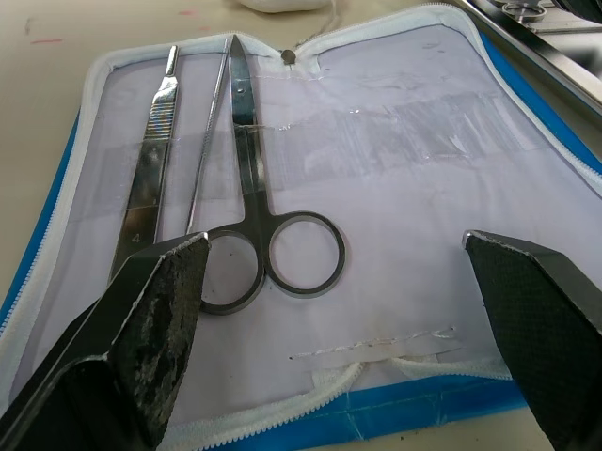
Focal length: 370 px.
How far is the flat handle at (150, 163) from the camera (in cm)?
14.0
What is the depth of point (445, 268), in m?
0.103
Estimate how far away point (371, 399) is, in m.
0.083
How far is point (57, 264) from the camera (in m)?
0.115
